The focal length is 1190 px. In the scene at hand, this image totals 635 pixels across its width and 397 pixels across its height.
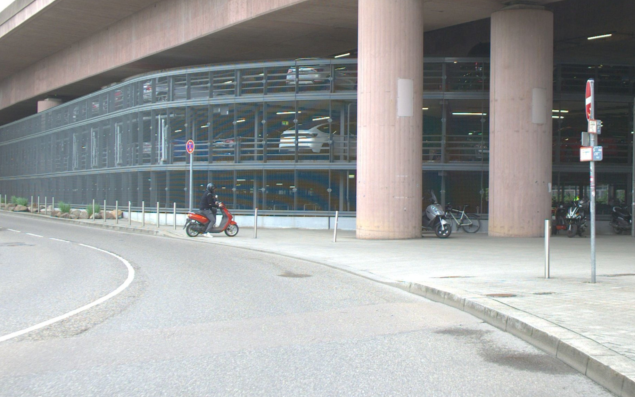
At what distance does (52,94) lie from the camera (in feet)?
261

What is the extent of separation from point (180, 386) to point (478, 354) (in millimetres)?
3316

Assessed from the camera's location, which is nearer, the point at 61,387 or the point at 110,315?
the point at 61,387

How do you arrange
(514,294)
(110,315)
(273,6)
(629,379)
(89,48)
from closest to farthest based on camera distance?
(629,379) < (110,315) < (514,294) < (273,6) < (89,48)

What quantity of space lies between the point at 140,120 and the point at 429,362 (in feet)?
144

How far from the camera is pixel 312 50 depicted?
5176cm

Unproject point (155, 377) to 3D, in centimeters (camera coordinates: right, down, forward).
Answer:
(-128, 141, 943)

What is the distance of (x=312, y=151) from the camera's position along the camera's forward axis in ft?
149

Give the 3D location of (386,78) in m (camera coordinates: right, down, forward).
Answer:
(2.07, -3.57, 35.55)

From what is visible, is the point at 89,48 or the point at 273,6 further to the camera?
the point at 89,48

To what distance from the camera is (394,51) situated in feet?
116

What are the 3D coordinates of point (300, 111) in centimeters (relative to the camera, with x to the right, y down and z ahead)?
(-75, -374, 5169)

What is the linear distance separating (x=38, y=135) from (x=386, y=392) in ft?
241

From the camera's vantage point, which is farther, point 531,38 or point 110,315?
point 531,38

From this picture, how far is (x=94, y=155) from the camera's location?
206ft

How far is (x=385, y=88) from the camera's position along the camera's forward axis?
117 ft

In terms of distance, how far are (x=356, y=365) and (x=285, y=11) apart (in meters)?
33.0

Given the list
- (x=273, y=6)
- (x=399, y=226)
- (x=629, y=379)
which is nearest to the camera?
(x=629, y=379)

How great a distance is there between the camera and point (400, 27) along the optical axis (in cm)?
3547

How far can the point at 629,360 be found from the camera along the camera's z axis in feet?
31.4

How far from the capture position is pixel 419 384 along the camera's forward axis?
9.29 meters

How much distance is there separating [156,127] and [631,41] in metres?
20.2

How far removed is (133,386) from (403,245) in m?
23.3
